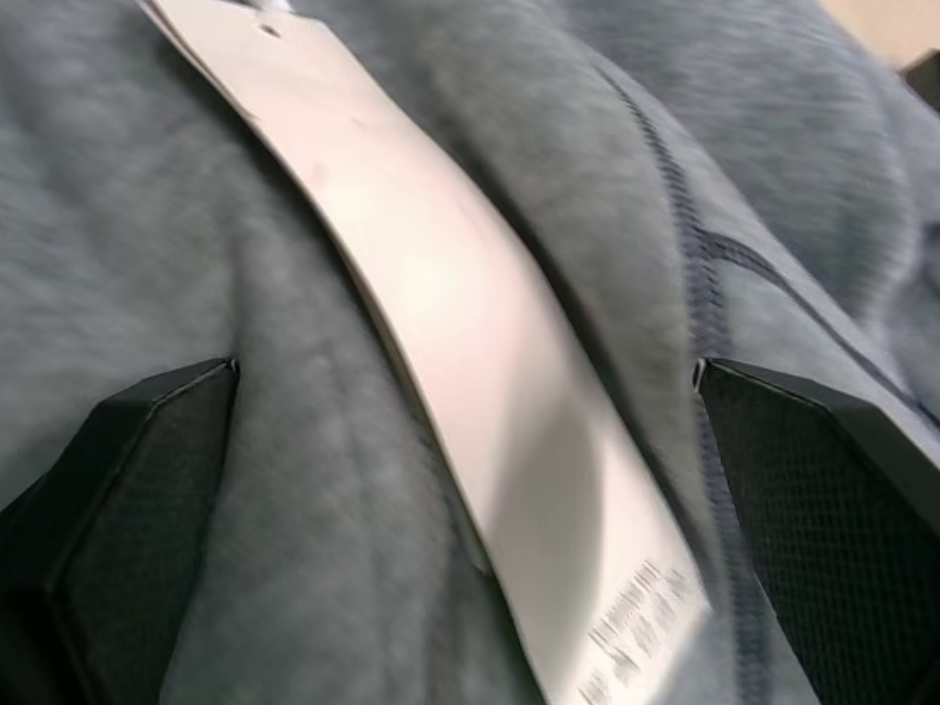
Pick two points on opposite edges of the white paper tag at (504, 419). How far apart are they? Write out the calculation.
Real span: about 13.3 cm
Edges: (268, 11), (661, 691)
Span in pixels = sqrt((661 - 268)^2 + (691 - 11)^2) = 785 px
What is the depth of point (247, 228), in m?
0.104
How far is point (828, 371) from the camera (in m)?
0.121
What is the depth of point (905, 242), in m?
0.166
